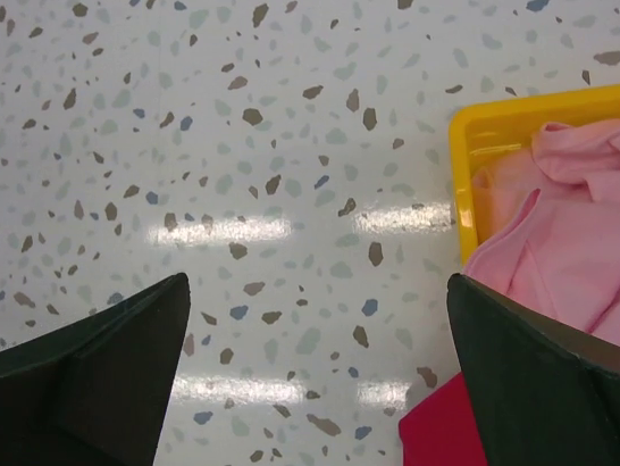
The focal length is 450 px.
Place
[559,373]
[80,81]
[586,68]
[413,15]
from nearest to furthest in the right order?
1. [559,373]
2. [586,68]
3. [413,15]
4. [80,81]

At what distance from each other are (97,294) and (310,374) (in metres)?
0.234

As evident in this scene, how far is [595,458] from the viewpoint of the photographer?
69 mm

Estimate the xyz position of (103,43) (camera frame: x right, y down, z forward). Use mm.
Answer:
(-223, -204, 483)

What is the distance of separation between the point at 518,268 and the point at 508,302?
197 millimetres

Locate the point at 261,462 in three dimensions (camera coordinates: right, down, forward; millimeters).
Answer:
(-42, 202, 392)

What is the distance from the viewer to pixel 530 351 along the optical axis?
90 mm

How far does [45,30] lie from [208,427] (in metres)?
0.468

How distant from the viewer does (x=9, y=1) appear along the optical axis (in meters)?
0.527

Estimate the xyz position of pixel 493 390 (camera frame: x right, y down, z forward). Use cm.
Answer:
(4.6, 3.9, 11.0)

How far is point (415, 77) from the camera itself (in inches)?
15.21

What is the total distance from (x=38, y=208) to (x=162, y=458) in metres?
0.293

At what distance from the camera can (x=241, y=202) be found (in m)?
0.421

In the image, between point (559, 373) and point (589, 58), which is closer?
point (559, 373)

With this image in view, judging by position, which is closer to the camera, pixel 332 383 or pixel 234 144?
pixel 332 383

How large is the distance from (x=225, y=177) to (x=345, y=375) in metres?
0.212

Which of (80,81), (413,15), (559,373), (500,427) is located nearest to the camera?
(559,373)

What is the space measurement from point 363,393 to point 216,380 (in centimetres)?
13.7

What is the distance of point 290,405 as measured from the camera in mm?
390

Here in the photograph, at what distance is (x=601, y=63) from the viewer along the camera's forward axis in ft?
1.135

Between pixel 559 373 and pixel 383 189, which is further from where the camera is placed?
pixel 383 189

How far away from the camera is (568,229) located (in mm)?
280

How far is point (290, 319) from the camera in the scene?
1.304ft
